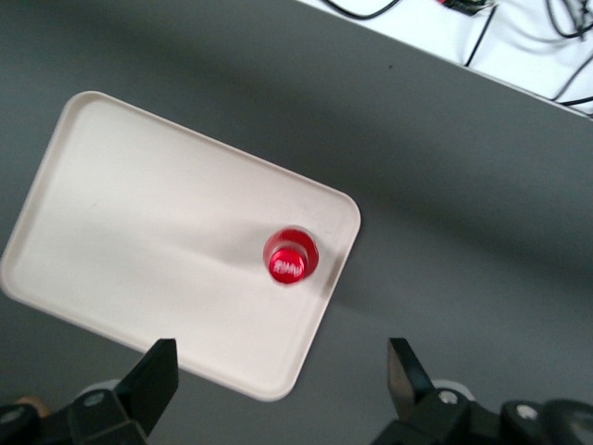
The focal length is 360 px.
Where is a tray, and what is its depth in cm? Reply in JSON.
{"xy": [140, 222], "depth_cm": 43.4}
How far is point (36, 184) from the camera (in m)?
0.431
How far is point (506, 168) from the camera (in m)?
0.442
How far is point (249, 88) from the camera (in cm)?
43.4
